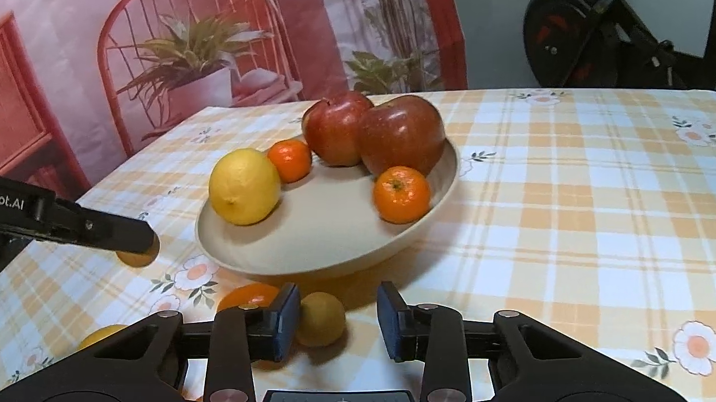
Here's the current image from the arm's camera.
- What's the minimum gripper opening that fits around the similar fruit @ (244, 182)?
- 5.3cm
- please estimate depth for the similar fruit @ (244, 182)
- 25.1cm
- What is the distance between the camera and the beige plate?
- 24.9cm
